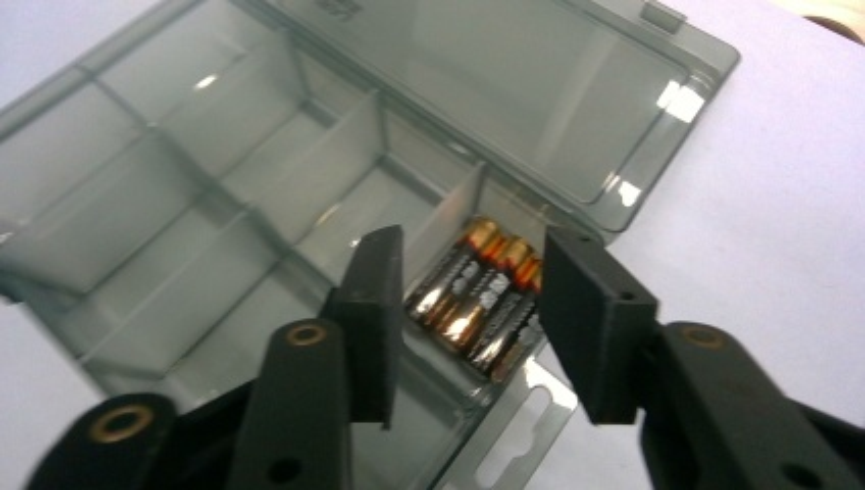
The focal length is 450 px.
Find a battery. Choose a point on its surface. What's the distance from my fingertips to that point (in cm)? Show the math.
Where the fingertips would meet: pixel (466, 270), depth ≈ 11.2 cm
Battery: pixel (460, 321), depth ≈ 15.9 cm
Ahead = object depth - fingertip depth = 15.9 - 11.2 = 4.7 cm
Right of the fingertips ≈ 0.1 cm
Down from the fingertips ≈ 2.1 cm
Total distance = sqrt(ahead^2 + right^2 + down^2) = sqrt(4.7^2 + 0.1^2 + 2.1^2) = 5.1 cm
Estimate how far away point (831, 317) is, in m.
0.173
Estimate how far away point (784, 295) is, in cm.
17.7
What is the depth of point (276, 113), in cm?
19.8
